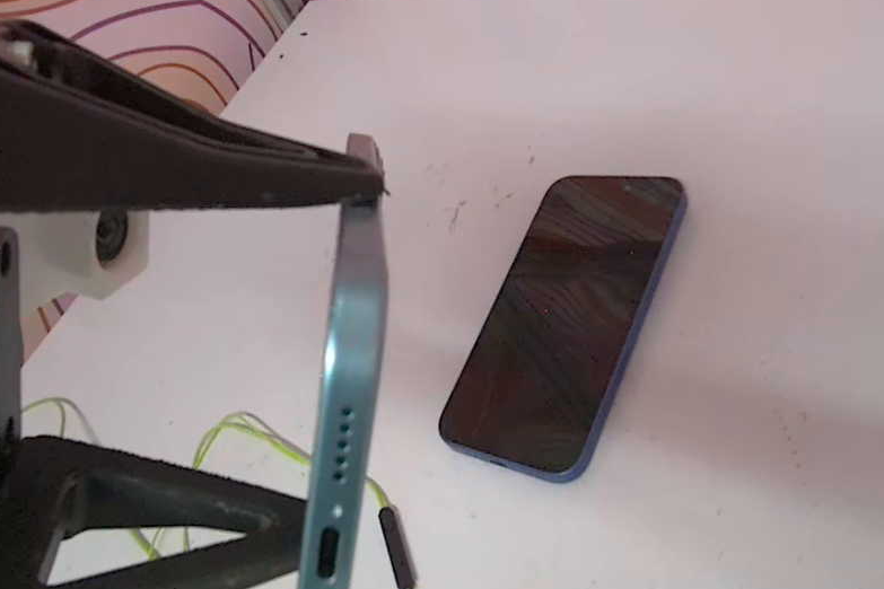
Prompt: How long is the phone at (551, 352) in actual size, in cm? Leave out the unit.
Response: 15.1

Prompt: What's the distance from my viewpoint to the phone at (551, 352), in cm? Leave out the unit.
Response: 33.9

